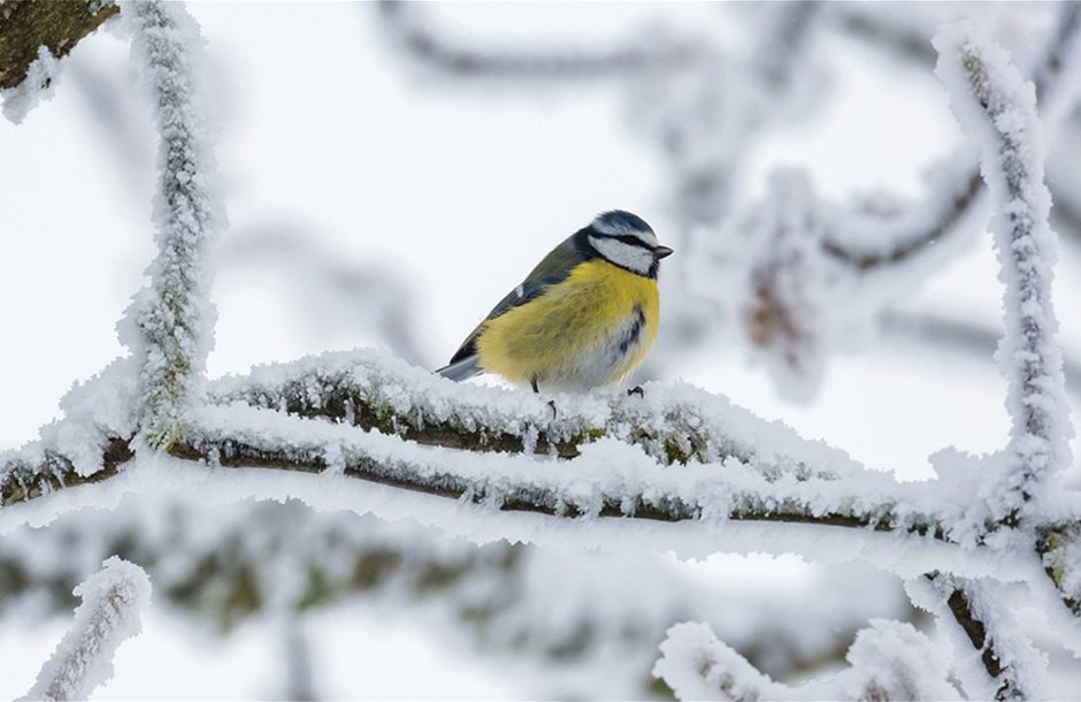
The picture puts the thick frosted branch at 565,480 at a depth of 72 centimeters.
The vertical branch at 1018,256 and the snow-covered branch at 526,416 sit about 23 centimeters from each other.
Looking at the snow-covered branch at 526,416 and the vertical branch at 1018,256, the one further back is the snow-covered branch.
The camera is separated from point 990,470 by 72 centimeters.
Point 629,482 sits 73 centimeters from the camera.
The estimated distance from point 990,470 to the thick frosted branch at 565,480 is 16 centimeters.
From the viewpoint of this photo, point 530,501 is 72 centimeters away.
